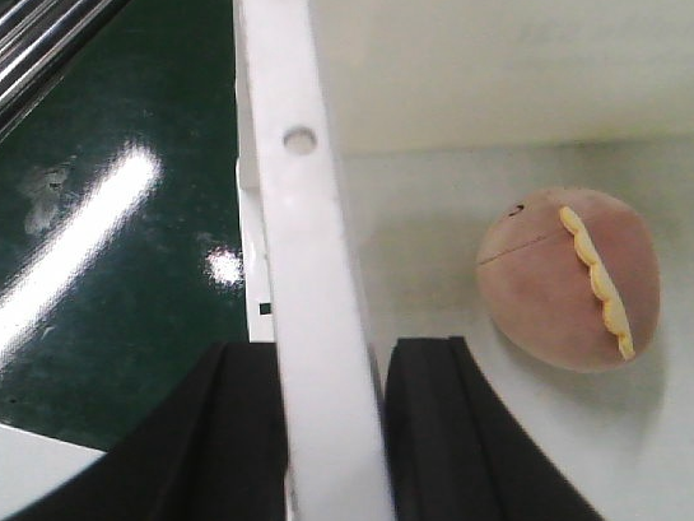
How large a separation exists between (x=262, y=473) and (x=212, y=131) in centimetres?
35.2

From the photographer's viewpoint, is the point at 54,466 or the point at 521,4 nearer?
the point at 521,4

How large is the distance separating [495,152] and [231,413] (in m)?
0.332

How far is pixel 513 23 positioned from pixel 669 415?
22.2 cm

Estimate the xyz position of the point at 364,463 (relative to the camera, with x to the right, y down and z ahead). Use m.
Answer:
(0.002, 0.028, 0.091)

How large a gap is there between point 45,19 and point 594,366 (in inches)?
16.32

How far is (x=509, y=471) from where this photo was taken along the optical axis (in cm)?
7.9

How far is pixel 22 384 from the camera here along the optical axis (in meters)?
0.324

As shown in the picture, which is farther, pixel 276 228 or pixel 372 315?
pixel 372 315

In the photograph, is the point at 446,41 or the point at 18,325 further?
the point at 18,325

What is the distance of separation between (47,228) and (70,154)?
0.174 feet

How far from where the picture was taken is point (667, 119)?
1.270 feet

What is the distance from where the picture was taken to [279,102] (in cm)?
11.7

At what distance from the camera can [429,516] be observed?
7.2cm

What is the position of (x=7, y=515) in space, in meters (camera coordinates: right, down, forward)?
(-0.154, 0.115, 0.290)

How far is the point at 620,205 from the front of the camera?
0.977 ft

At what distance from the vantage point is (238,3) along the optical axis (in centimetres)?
13.1

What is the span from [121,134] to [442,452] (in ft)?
1.201

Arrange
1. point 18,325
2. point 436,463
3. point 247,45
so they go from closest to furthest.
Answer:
point 436,463
point 247,45
point 18,325

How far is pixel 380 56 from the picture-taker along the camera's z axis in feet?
0.944

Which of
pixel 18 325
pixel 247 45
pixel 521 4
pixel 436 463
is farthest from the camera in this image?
pixel 18 325

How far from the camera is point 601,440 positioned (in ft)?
1.106

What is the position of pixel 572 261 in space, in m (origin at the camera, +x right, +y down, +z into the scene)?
(0.101, 0.000, 0.285)
